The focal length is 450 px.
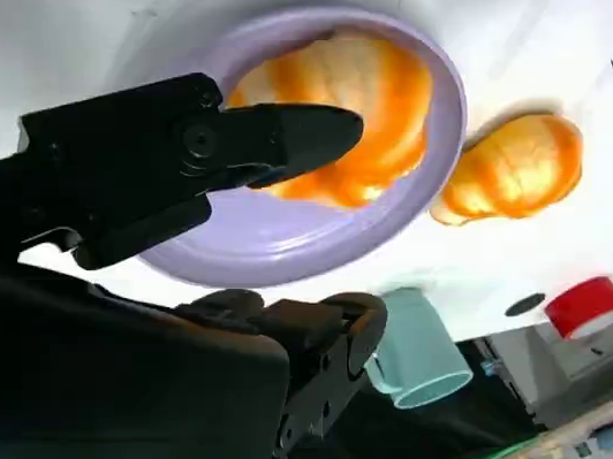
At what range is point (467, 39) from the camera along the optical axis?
0.245 m

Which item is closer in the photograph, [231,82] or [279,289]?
[231,82]

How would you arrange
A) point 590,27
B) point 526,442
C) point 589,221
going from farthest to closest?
point 526,442 > point 589,221 > point 590,27

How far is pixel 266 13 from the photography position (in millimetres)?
198

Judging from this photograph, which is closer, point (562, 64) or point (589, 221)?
point (562, 64)

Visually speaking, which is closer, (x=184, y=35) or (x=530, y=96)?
(x=184, y=35)

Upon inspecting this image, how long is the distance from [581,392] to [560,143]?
2.010 m

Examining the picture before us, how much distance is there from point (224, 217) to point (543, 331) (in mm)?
2146

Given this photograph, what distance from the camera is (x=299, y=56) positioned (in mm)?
201

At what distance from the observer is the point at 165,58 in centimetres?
19.5

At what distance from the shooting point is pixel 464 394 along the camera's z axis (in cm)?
97.9

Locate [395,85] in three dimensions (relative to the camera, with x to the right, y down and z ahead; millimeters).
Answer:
(42, -67, 214)

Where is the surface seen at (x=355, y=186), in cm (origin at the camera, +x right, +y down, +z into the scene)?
(2.6, -2.3, 24.5)

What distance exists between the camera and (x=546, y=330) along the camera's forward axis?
6.648ft

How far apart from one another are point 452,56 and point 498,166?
8.7 cm

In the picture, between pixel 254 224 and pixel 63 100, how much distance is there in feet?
0.428

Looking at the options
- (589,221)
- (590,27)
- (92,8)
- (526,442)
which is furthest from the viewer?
(526,442)

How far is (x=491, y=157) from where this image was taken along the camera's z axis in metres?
0.303

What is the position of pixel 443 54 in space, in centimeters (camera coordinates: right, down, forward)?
(6.4, -8.2, 21.4)

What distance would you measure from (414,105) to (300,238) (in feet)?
0.416

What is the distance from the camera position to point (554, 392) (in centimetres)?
196.7

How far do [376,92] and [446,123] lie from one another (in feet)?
0.230

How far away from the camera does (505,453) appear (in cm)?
95.1
